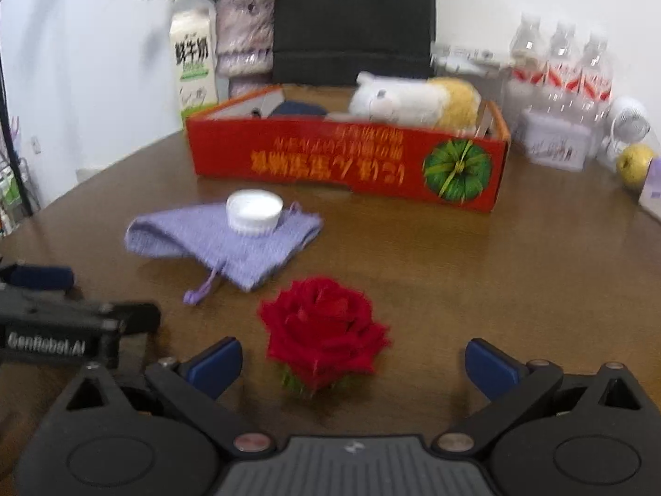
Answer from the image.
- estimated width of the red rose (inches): 2.0
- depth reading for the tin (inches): 16.2
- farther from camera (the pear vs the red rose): pear
